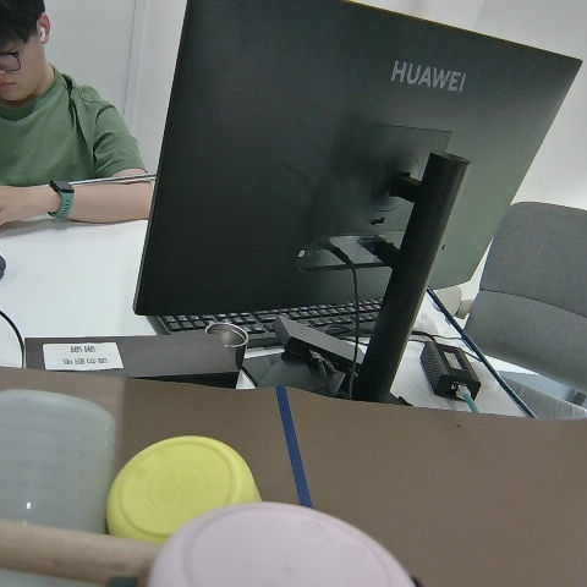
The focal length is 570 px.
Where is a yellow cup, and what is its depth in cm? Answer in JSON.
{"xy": [181, 486], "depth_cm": 21.4}
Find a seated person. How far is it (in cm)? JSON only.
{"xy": [5, 122], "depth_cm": 118.2}
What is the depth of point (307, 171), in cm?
55.3
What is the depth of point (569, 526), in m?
0.456
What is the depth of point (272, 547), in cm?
14.9
